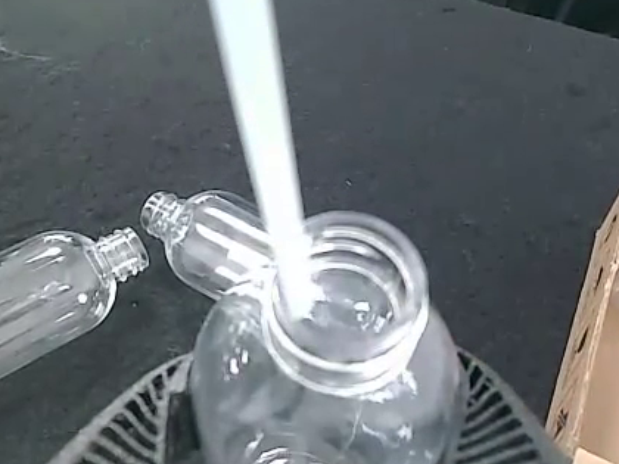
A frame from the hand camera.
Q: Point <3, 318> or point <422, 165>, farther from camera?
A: Point <422, 165>
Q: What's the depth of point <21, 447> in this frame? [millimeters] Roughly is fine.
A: 228 millimetres
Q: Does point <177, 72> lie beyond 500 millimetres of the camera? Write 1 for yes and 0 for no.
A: 0
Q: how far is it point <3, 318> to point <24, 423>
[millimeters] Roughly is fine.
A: 44 millimetres
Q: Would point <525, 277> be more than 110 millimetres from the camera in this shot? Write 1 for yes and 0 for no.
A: 1
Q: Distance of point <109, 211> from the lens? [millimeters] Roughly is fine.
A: 294 millimetres
